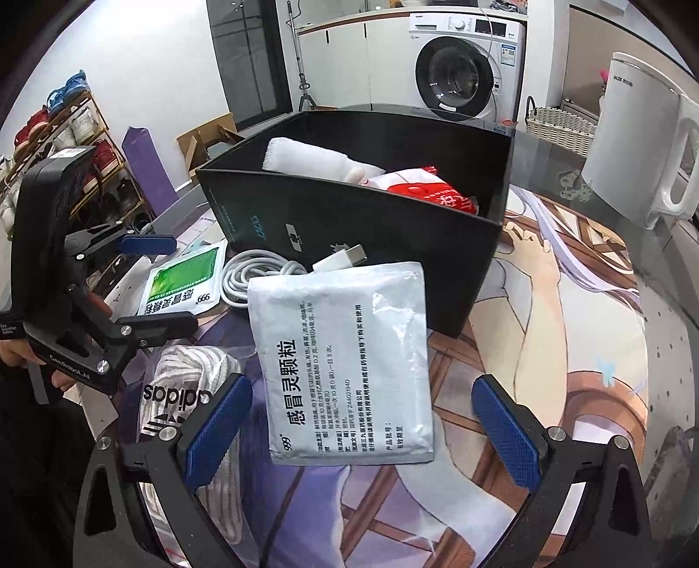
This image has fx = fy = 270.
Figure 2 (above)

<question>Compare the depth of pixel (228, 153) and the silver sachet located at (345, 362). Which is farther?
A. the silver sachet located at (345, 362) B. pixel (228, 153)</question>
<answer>B</answer>
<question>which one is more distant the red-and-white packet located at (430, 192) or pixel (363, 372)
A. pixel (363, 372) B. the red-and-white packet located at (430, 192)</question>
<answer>B</answer>
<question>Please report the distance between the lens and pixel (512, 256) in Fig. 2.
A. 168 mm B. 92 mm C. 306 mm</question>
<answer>A</answer>
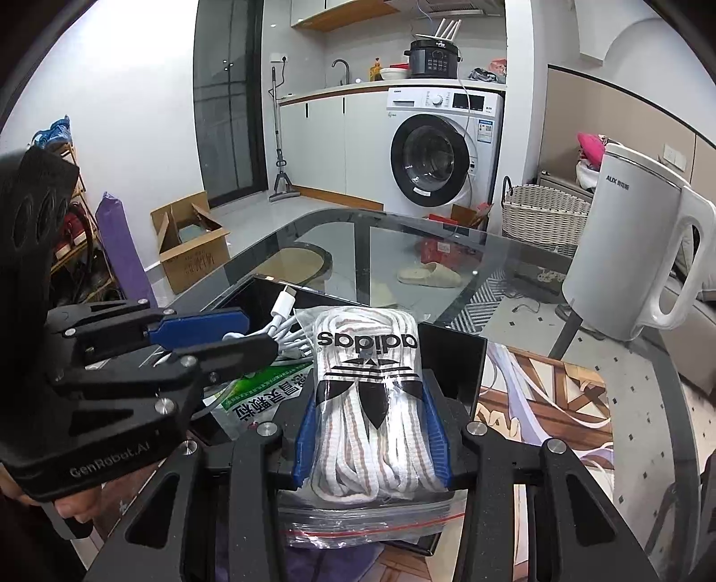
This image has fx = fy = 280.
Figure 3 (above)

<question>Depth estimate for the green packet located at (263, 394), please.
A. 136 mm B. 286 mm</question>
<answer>A</answer>
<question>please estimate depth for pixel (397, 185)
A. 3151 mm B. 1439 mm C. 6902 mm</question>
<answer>B</answer>
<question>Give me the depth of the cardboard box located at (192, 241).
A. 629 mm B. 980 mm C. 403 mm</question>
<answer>B</answer>
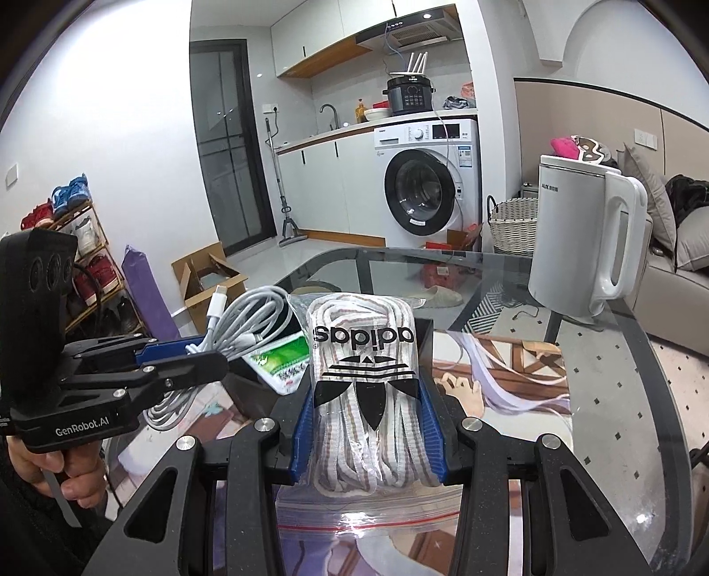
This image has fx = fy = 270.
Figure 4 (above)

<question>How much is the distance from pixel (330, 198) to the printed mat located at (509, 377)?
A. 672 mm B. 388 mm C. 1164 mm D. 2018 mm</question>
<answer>D</answer>
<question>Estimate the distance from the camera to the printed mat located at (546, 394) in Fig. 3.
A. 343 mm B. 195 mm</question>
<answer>B</answer>
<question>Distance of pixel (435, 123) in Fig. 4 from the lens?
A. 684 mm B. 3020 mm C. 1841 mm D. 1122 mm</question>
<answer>D</answer>
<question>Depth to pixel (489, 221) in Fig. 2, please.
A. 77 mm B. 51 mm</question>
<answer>A</answer>
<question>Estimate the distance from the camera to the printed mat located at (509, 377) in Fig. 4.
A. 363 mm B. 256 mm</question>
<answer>B</answer>
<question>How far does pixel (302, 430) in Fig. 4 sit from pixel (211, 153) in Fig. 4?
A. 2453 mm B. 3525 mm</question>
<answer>A</answer>
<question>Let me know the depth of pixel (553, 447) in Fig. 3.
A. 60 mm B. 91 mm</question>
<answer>A</answer>
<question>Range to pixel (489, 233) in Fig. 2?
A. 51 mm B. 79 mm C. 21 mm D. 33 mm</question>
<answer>B</answer>
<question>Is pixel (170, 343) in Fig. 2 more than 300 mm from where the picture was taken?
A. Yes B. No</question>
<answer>B</answer>
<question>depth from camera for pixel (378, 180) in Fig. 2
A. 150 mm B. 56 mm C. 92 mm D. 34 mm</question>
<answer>A</answer>
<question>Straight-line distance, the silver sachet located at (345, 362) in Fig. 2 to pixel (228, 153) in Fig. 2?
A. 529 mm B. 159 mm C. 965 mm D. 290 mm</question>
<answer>B</answer>
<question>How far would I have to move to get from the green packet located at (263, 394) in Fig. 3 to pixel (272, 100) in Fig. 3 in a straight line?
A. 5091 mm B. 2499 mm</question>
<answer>B</answer>
